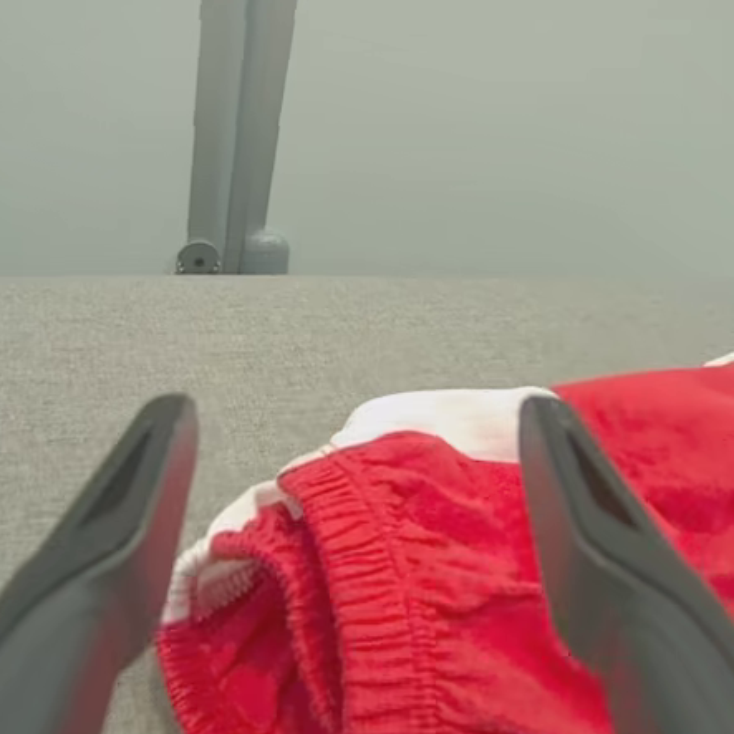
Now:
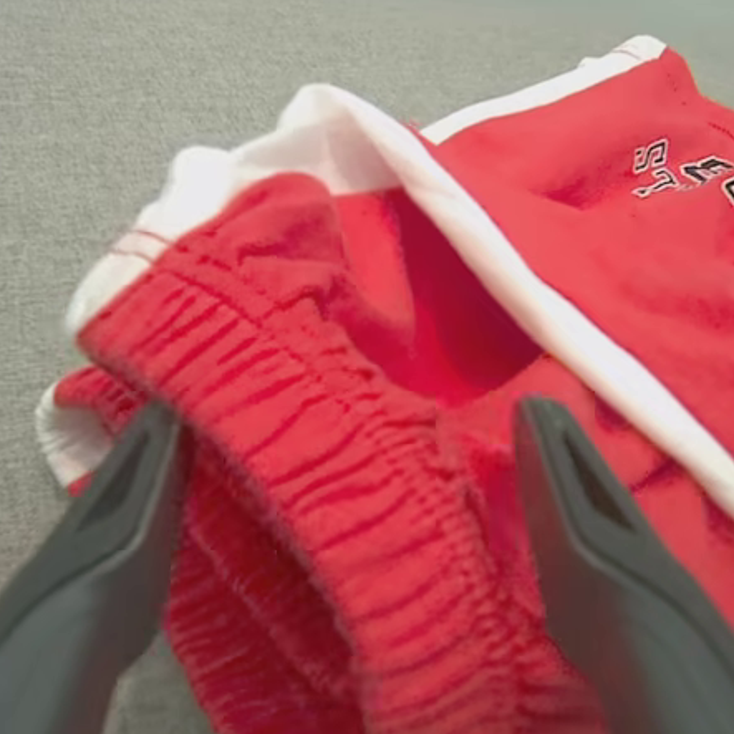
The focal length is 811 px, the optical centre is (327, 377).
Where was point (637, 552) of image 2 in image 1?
on the gripper
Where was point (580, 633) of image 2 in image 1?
on the gripper
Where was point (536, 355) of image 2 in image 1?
out of view
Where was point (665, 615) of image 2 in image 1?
on the gripper
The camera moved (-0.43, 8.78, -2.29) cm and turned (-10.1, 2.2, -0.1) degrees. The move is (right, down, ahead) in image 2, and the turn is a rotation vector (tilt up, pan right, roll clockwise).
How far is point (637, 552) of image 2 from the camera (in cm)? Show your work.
Match in image 1: it moves with the camera, so can't triangulate
Depth by eye ≈ 7.8 cm
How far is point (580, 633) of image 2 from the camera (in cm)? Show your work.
Match in image 1: it moves with the camera, so can't triangulate
Depth by eye ≈ 8.2 cm
